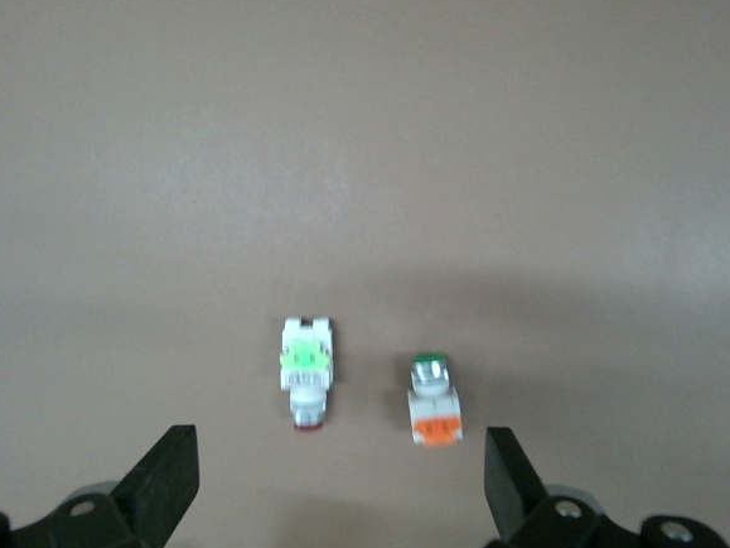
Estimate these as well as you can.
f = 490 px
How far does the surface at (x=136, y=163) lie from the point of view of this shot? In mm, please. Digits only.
389
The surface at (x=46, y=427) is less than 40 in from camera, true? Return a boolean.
true
